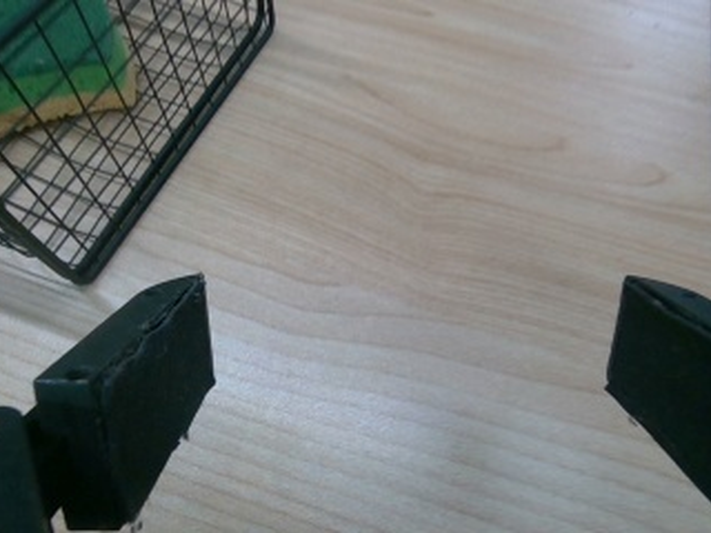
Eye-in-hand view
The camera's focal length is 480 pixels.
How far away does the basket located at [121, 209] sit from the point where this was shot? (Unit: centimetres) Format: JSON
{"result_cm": 17.0}
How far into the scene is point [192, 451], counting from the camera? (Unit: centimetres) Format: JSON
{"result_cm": 13.9}
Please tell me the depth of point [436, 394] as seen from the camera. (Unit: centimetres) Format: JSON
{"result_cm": 14.9}
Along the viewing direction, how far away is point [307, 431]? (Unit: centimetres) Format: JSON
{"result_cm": 14.3}
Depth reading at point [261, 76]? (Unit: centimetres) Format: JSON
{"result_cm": 20.9}
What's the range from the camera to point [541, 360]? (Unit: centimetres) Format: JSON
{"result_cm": 15.5}
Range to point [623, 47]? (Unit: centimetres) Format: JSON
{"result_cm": 22.8}
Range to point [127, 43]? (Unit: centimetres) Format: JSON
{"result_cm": 21.1}
